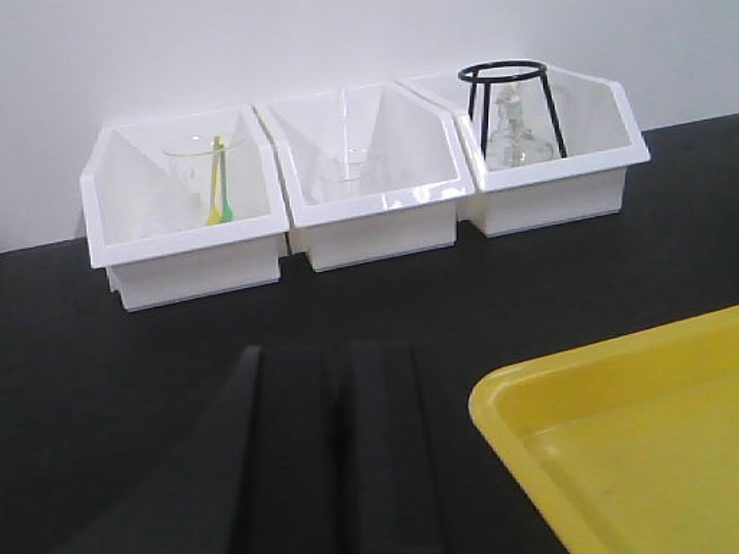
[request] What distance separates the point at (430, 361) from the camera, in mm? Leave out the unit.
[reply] 473
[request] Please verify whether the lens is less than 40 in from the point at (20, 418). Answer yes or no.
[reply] Yes.
